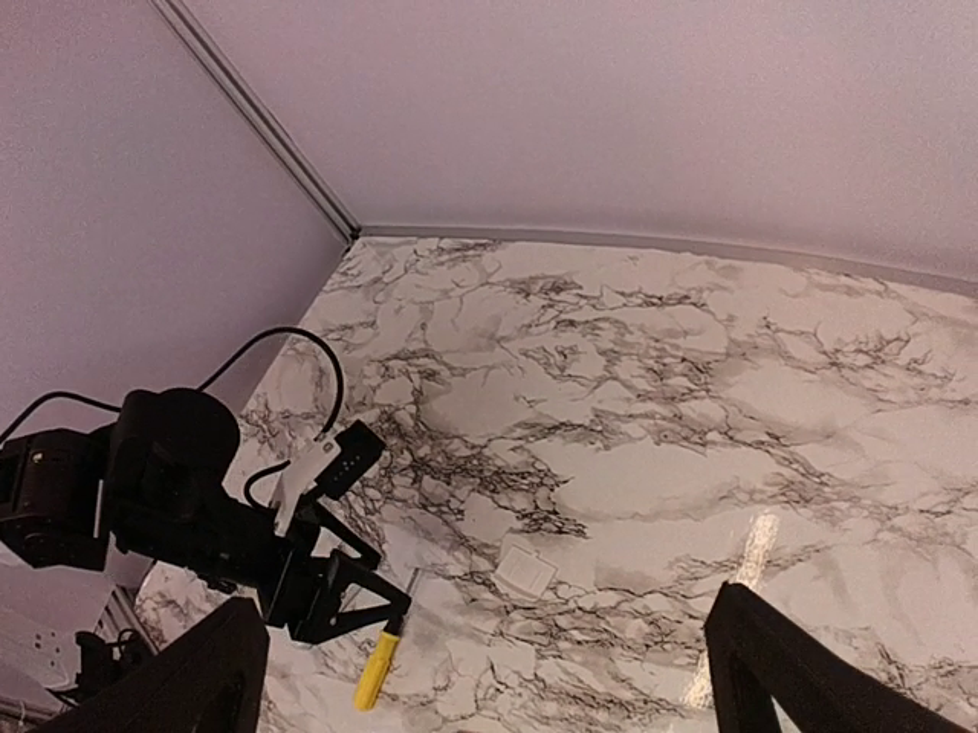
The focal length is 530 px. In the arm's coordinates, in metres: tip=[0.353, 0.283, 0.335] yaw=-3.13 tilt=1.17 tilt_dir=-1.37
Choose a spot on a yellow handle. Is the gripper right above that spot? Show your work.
Yellow handle: pixel (375, 672)
Where the gripper would land: (661, 680)
Error right in the picture ≈ -0.245 m
Error up in the picture ≈ 0.020 m
Picture right, in the arm's axes = (cos(yaw), sin(yaw)) = (cos(-3.13), sin(-3.13)) = (-1.000, -0.012)
Picture up, in the arm's axes = (-sin(yaw), cos(yaw)) = (0.012, -1.000)
Move = error right × picture right + error up × picture up = -0.245 × (-1.000, -0.012) + 0.020 × (0.012, -1.000) = (0.245, -0.017) m
New position = tip + move = (0.353, 0.283) + (0.245, -0.017) = (0.598, 0.266) m
Length of the move = √(0.245² + (-0.017)²) = 0.246 m
Lined up (within 0.02 m)? 0.246 ≥ 0.02, so no
